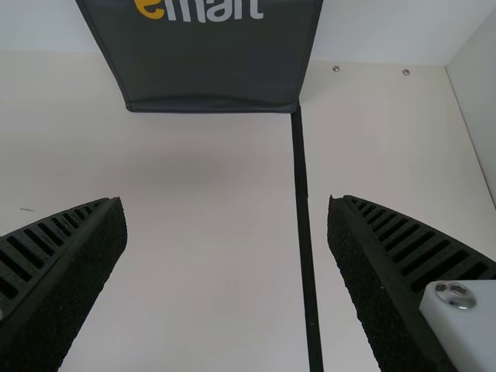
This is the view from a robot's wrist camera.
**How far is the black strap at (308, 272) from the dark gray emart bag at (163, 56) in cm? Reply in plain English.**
~35.9 cm

